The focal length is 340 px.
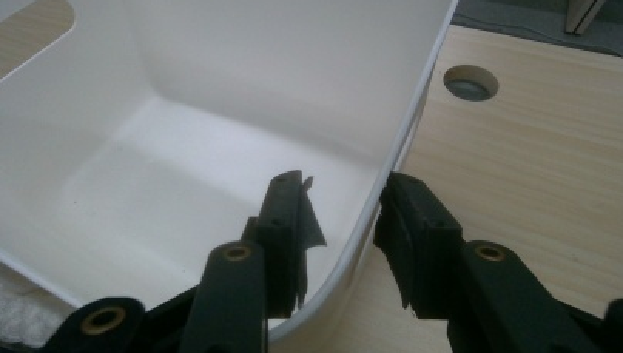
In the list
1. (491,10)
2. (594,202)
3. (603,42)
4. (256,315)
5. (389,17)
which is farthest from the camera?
(491,10)

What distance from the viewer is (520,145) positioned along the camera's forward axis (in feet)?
0.881

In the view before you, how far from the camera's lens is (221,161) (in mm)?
273

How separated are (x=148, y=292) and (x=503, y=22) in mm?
1576

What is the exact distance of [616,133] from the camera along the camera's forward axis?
26.9 centimetres

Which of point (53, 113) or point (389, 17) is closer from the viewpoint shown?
point (389, 17)

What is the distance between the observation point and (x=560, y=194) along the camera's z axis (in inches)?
9.58

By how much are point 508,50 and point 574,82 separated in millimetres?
66

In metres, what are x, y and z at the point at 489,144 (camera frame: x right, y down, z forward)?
(0.145, -0.026, 0.272)

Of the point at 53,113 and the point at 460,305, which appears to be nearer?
the point at 460,305

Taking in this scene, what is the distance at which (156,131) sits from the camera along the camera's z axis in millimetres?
291

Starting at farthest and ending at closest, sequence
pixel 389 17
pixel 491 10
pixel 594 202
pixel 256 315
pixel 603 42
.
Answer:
1. pixel 491 10
2. pixel 603 42
3. pixel 594 202
4. pixel 389 17
5. pixel 256 315

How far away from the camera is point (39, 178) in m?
0.245

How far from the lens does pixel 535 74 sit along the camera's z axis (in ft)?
1.018

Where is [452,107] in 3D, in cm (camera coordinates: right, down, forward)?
(12.5, -6.1, 29.5)

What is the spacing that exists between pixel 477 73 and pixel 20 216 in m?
0.395

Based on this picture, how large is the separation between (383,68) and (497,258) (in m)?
0.181

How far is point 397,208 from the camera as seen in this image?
8.6 cm

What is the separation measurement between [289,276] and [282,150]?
20.7 cm

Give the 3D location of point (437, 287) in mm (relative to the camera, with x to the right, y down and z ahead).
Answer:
(28, 25, 73)

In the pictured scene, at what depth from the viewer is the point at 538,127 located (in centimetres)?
27.7

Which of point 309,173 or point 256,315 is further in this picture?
point 309,173

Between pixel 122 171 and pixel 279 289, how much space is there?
0.246 meters
